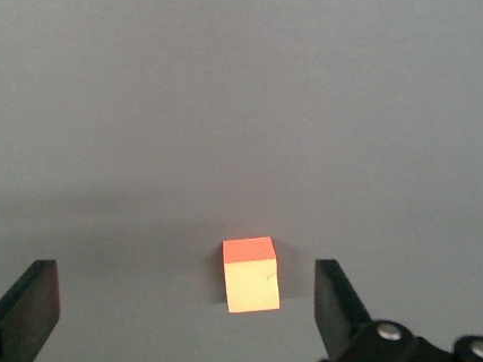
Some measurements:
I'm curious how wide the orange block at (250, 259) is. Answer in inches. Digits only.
2.3
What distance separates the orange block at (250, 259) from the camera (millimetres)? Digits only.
510
